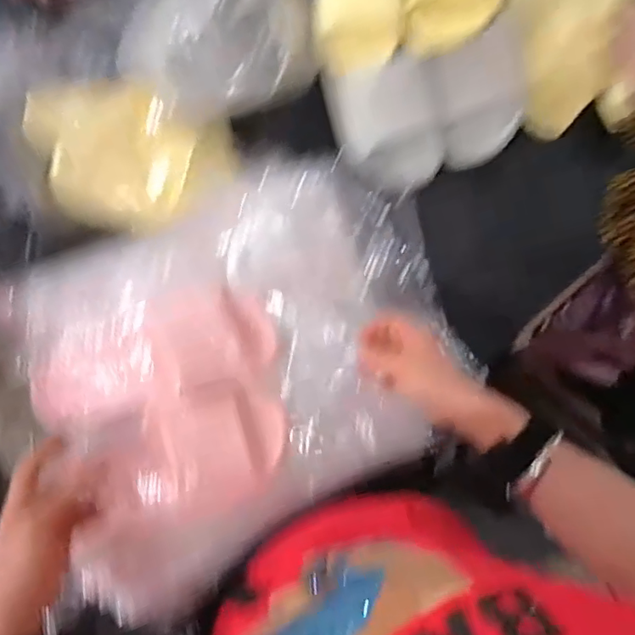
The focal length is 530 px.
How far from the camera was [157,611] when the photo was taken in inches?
18.52

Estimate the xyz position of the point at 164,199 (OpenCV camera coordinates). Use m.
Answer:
(-0.174, -0.131, 0.583)

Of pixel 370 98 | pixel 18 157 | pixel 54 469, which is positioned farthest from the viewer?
pixel 370 98

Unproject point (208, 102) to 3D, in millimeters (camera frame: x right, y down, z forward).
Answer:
(-131, -251, 626)

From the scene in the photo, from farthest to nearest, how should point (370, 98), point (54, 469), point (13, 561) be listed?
point (370, 98)
point (54, 469)
point (13, 561)

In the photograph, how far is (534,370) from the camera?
3.764 ft

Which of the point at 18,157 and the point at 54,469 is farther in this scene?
the point at 18,157

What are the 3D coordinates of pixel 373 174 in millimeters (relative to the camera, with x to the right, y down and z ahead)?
(68, -186, 721)

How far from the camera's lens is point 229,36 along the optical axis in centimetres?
62.8

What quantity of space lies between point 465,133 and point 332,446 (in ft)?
1.454

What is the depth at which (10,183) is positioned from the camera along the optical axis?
524 millimetres

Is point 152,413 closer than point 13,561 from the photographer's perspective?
No

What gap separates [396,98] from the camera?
696 mm

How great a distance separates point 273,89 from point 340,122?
0.101 m

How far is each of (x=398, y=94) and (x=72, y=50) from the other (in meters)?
0.386

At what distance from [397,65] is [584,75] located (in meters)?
0.247

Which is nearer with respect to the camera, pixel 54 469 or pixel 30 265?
pixel 54 469

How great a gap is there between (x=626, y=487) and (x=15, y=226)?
588mm

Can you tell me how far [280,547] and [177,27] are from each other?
1.884ft

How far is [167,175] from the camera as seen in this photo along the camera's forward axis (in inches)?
23.09

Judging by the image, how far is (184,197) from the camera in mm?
590

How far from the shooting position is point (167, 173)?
0.586m

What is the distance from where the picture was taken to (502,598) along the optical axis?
227mm
